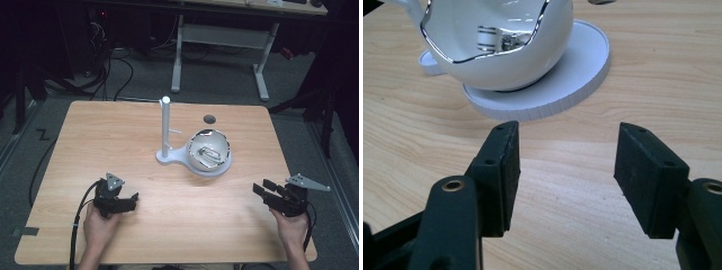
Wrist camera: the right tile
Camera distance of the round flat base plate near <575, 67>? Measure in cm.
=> Around 25.8 cm
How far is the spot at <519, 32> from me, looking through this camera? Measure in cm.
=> Around 28.0 cm
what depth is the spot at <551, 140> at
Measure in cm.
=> Around 22.4 cm
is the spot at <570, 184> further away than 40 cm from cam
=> No
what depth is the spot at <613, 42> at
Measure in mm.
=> Around 296 mm
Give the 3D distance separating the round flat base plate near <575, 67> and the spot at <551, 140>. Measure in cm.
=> Around 8.4 cm
